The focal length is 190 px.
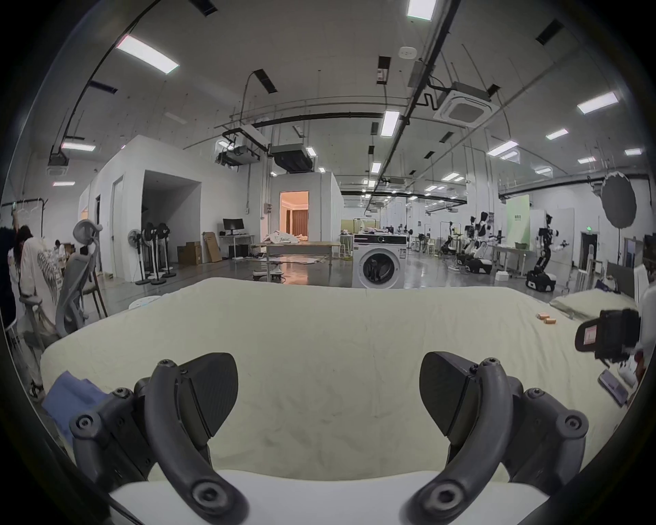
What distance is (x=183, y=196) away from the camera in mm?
4566

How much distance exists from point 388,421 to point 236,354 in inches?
14.85

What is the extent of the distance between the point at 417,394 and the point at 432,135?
30.082 feet

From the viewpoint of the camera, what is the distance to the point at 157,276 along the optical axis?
2.751 meters

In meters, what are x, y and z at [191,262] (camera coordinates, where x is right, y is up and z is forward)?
(-3.870, 0.018, 4.580)

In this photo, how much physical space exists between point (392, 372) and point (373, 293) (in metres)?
0.589

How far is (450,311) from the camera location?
66.9 centimetres

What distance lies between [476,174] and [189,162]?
9.215 m

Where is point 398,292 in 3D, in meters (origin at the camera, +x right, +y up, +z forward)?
(0.360, -0.153, 0.948)

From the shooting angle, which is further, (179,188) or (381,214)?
(381,214)

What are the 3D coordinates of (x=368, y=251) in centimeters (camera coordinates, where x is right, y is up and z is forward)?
(42.6, 12.5, 205.5)

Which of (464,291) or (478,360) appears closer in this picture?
(478,360)

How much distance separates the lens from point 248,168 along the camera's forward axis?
20.369ft

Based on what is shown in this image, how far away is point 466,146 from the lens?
5.224 metres

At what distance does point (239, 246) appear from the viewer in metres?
5.848

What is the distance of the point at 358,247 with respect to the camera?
206.4 centimetres

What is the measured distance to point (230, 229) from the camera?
548.3cm

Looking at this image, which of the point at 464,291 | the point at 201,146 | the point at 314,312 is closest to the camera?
the point at 314,312

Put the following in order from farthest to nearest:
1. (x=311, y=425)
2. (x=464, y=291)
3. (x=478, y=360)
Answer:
(x=464, y=291), (x=478, y=360), (x=311, y=425)

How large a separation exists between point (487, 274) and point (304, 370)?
5309 mm

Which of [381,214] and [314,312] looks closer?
[314,312]

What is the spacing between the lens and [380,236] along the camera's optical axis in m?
2.025

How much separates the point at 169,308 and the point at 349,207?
8.260 m
